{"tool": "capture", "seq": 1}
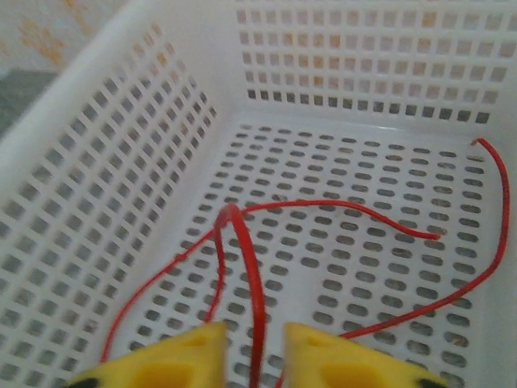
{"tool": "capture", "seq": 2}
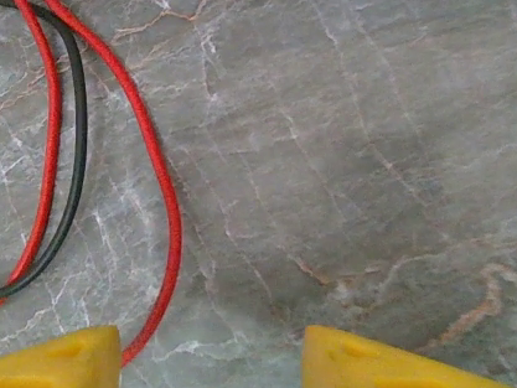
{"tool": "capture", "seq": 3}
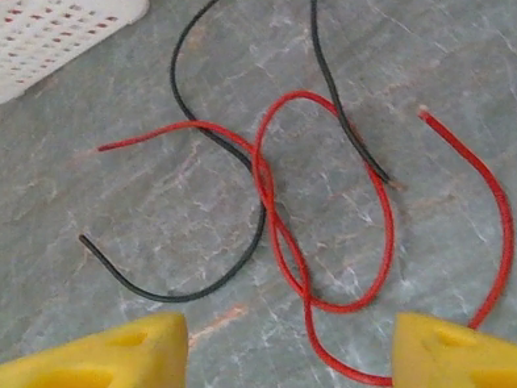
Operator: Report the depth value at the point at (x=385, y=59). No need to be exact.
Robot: The camera is 23 centimetres from the point at (x=385, y=59).
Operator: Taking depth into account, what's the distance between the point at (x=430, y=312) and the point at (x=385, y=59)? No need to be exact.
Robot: 11 centimetres or so.
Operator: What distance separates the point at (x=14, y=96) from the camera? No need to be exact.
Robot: Approximately 44 centimetres.
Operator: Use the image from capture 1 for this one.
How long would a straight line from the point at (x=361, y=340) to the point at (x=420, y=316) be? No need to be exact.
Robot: My estimate is 3 centimetres.
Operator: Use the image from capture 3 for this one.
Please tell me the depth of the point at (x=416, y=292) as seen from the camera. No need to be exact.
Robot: 20 centimetres.
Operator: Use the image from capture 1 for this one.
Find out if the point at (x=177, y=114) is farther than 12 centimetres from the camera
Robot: Yes.
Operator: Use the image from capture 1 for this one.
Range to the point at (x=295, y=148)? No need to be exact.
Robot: Around 26 centimetres.
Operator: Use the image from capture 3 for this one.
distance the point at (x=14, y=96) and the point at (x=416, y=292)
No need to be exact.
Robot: The distance is about 38 centimetres.
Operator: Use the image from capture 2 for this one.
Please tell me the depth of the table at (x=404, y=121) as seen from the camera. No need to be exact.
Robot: The depth is 12 centimetres.
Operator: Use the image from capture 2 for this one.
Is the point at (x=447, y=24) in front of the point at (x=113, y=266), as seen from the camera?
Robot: Yes.
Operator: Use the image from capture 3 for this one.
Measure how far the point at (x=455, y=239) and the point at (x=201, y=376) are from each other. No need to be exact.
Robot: The distance is about 14 centimetres.
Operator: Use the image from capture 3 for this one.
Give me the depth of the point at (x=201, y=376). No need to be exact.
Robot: Roughly 26 centimetres from the viewpoint.
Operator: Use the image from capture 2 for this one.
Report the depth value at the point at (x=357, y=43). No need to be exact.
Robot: Estimated at 12 centimetres.
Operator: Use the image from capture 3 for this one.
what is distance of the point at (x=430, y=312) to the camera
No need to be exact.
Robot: Somewhere near 19 centimetres.
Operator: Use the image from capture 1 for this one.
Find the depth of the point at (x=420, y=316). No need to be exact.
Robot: About 18 centimetres from the camera.
